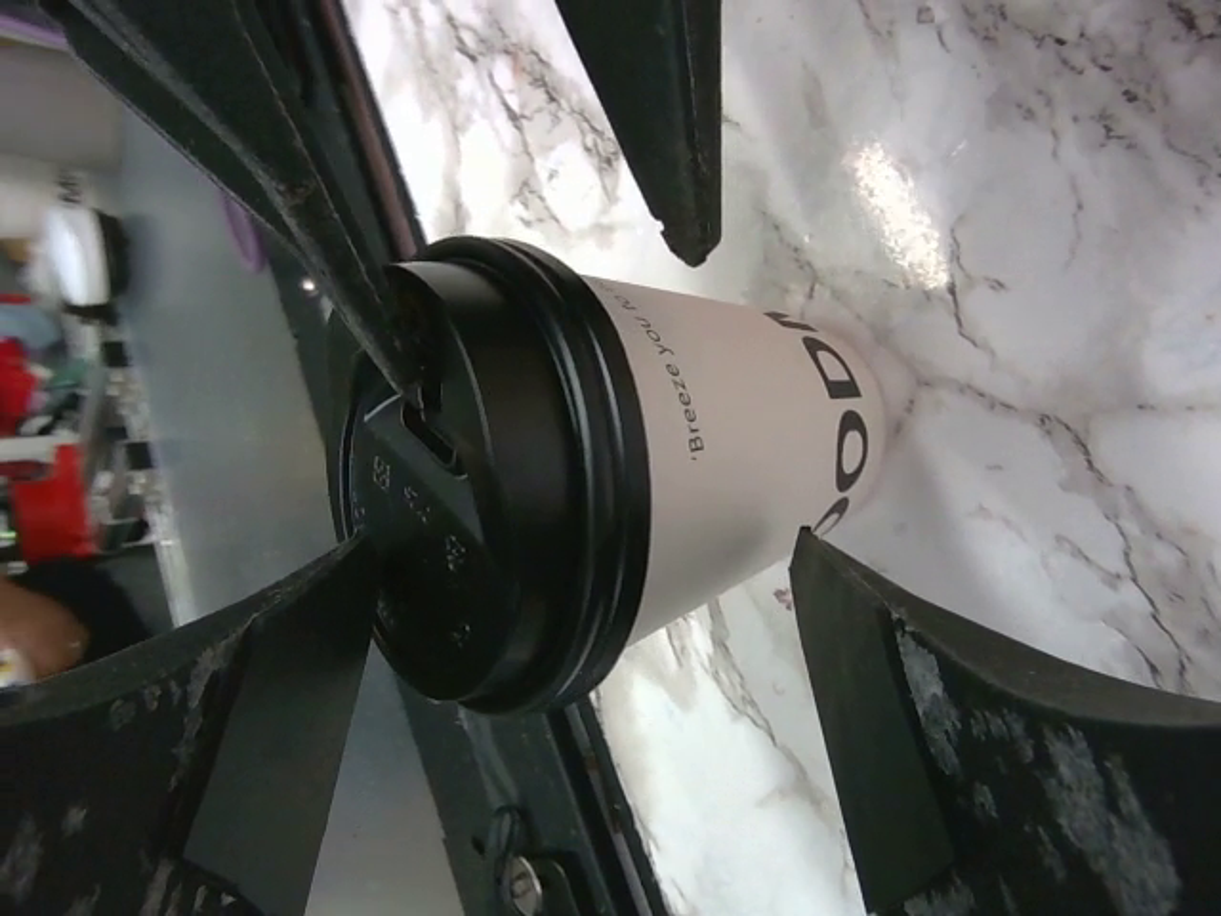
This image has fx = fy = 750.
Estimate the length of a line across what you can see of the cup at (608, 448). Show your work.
Physical size ≈ 8.0 cm
Edges: (537, 709), (652, 288)
Apparent size = sqrt((652 - 537)^2 + (709 - 288)^2) = 436 px
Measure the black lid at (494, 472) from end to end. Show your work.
Physical size ≈ 8.2 cm
Edges: (494, 241), (494, 710)
Apparent size = 710 - 241 = 469 px
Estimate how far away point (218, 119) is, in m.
0.086
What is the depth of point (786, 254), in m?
0.211
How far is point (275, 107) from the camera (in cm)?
8.8
